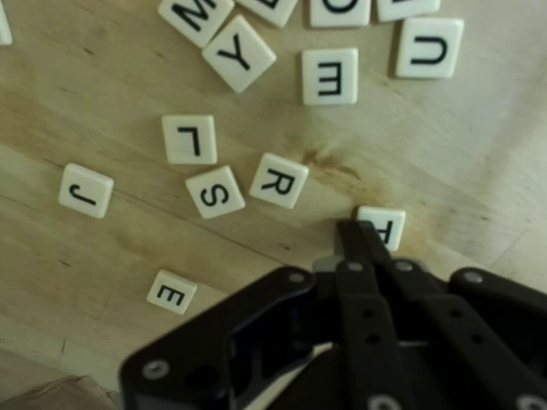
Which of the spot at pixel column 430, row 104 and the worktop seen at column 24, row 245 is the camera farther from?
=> the worktop seen at column 24, row 245
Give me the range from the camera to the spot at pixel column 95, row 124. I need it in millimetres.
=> about 159 mm
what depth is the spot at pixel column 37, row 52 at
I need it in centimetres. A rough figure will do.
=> about 15 cm
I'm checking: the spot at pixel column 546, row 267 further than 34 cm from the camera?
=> no
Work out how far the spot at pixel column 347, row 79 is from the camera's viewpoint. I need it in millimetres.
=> about 142 mm
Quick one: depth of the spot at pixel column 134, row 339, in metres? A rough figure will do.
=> about 0.21 m
